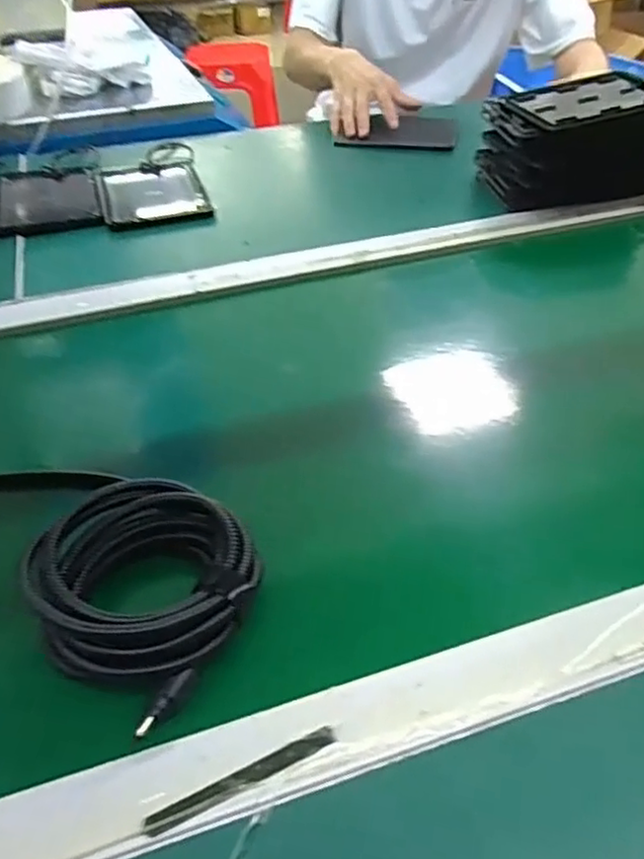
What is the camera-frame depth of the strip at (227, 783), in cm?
29.8
